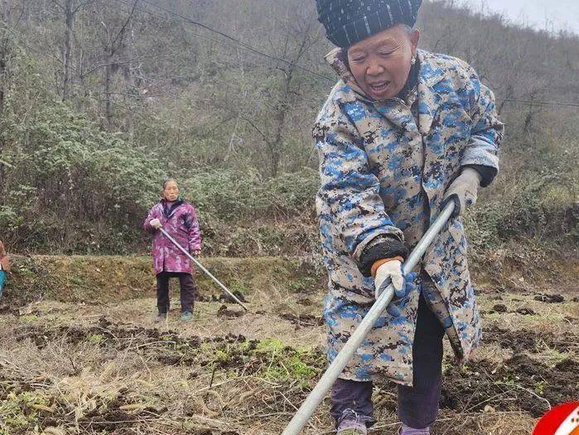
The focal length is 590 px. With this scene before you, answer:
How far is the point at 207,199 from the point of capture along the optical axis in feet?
40.5

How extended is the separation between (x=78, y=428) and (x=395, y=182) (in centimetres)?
172

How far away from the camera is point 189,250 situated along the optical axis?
765 cm

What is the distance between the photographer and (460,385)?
350 cm

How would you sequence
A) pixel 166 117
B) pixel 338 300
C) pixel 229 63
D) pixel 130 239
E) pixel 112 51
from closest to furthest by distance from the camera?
pixel 338 300
pixel 130 239
pixel 112 51
pixel 166 117
pixel 229 63

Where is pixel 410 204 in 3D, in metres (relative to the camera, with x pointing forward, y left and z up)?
(2.68, -0.53, 0.06)

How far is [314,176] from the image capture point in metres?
14.3

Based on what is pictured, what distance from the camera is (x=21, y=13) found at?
42.4 ft

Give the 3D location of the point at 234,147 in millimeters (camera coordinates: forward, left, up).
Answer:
(16129, 1504, 1927)

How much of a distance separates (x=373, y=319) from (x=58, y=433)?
1372 mm

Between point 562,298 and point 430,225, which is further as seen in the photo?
point 562,298

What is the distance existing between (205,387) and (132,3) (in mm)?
13875

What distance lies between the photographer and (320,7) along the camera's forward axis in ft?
8.69

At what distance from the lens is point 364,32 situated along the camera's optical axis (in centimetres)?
252

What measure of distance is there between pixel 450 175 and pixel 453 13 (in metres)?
27.0

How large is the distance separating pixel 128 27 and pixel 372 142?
14263 millimetres

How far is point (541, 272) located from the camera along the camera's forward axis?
13.8 meters

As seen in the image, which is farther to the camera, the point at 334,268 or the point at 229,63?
the point at 229,63

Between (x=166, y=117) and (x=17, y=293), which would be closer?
(x=17, y=293)

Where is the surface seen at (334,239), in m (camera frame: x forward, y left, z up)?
(2.58, -0.19, -0.09)

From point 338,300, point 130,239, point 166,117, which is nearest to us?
point 338,300

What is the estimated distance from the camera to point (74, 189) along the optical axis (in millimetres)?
10685

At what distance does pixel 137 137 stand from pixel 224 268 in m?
4.78
